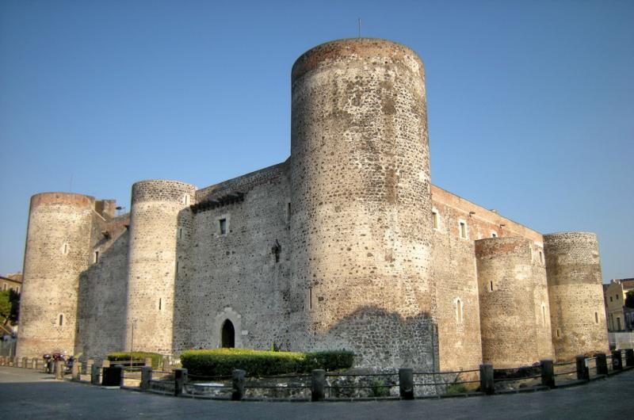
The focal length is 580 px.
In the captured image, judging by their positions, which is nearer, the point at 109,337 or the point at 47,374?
the point at 47,374

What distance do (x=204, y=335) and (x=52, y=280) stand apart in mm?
13297

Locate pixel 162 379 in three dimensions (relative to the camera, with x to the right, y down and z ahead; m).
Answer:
(-5.81, 6.38, 21.88)

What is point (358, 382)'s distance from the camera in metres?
18.6

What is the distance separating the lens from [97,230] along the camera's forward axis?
37.5 meters

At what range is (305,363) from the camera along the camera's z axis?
18844mm

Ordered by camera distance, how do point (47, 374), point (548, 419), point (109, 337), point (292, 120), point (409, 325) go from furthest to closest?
point (109, 337), point (47, 374), point (292, 120), point (409, 325), point (548, 419)

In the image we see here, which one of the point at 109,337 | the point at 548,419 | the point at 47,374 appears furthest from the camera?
the point at 109,337

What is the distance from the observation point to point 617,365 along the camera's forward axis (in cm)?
2131

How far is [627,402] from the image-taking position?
43.4ft

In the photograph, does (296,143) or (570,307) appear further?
(570,307)

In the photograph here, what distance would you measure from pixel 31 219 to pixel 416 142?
27420 millimetres

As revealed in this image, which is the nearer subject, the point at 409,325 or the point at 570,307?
the point at 409,325

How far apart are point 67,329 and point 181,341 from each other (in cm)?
1101

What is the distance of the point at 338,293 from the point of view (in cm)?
2008

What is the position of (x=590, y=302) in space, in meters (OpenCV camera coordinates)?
(18.20, 6.16, 38.69)

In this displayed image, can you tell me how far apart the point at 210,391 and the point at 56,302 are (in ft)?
74.6

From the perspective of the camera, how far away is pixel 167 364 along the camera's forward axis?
88.7 ft

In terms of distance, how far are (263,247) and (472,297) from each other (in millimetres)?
12084

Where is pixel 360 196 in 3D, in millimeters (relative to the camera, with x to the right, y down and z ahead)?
(1527, -462, 20516)

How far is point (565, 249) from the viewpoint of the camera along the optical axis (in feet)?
132

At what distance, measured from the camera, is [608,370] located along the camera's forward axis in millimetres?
20625

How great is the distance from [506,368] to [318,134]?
16.5m
